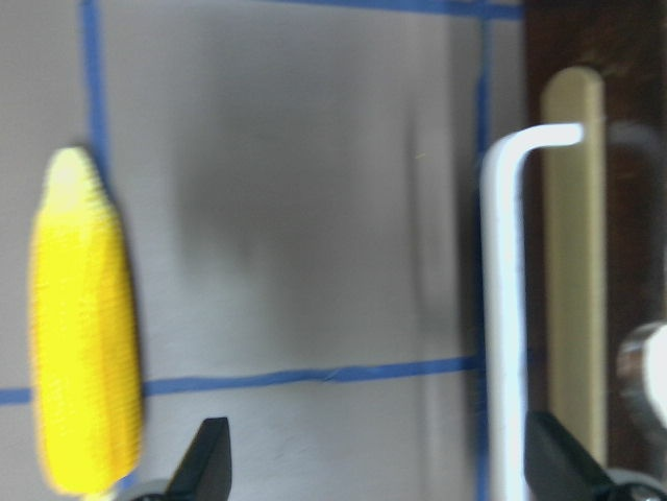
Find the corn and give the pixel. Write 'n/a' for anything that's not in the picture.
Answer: 87,334
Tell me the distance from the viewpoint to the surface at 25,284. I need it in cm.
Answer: About 28.5 centimeters.
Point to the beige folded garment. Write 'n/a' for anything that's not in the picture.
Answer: n/a
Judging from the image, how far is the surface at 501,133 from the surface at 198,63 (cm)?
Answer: About 20.6 centimeters, straight-line.
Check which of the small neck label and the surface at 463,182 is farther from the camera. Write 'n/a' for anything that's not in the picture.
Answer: n/a
